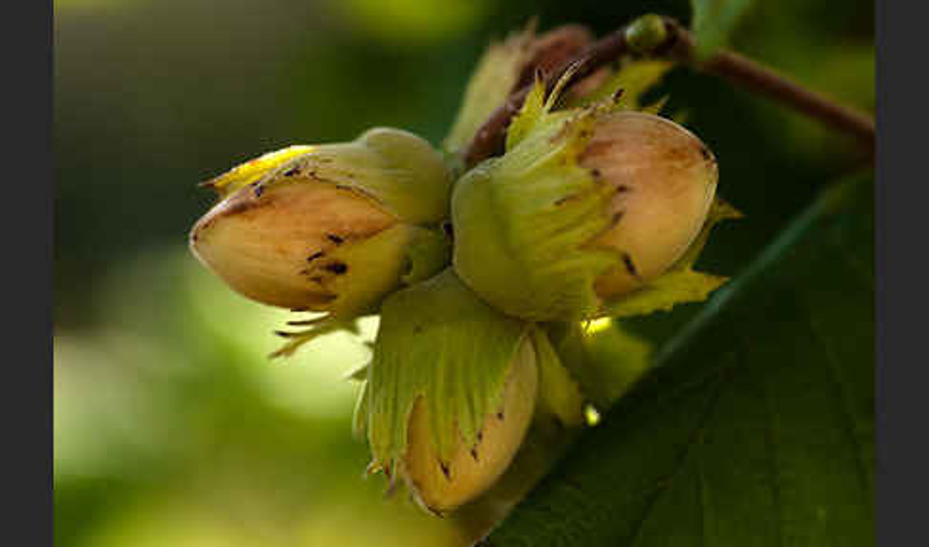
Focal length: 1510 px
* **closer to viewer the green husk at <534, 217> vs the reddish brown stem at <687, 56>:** The green husk
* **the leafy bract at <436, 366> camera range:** 0.135 m
